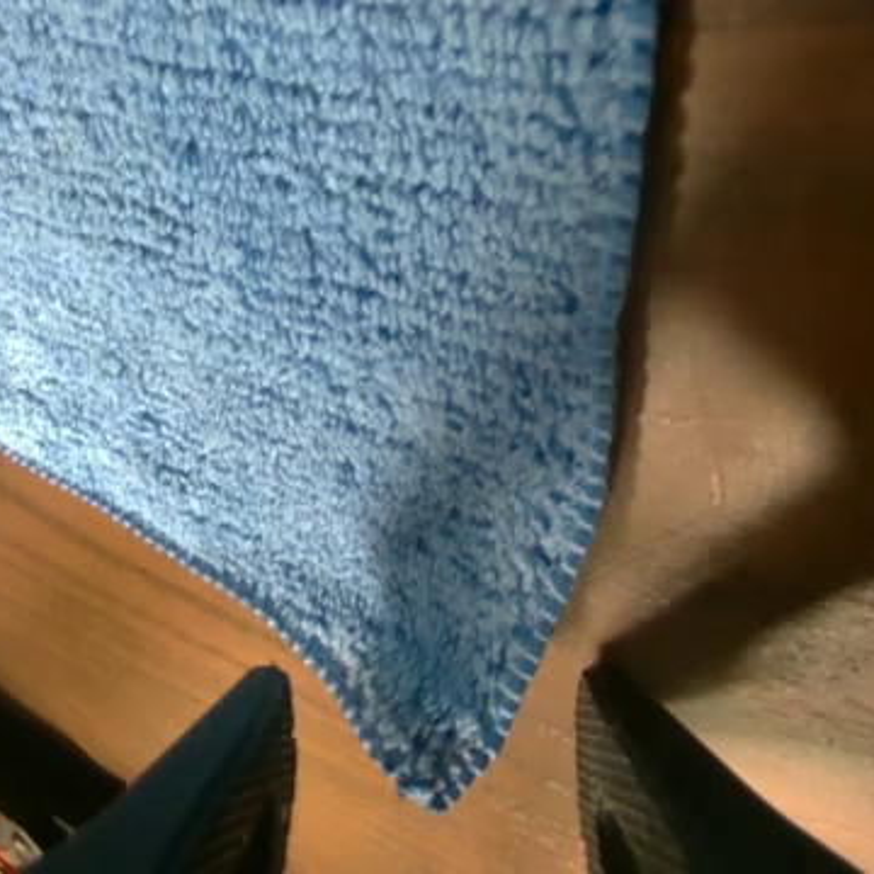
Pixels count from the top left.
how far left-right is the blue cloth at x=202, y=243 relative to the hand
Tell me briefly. 1.0 in to the left or so.
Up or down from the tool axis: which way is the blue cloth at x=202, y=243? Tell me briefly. Move up.
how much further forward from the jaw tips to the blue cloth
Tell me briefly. Looks like 0.6 in.
